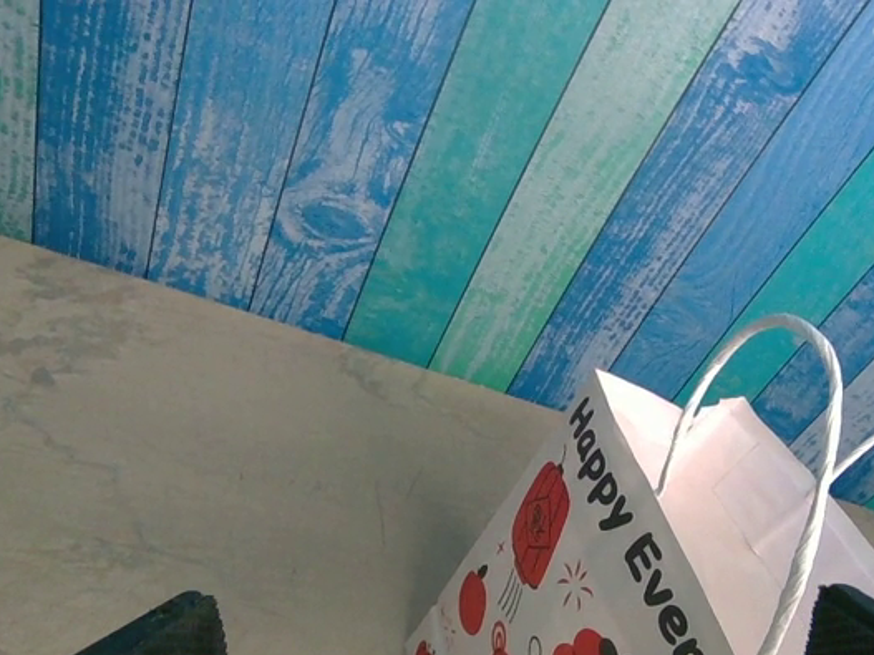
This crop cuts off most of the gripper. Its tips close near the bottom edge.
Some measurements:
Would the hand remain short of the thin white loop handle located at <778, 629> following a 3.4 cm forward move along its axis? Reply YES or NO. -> YES
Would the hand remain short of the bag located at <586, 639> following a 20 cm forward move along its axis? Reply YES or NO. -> NO
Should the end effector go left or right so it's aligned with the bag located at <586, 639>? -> right
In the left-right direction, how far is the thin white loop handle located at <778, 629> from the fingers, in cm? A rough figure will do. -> right 8
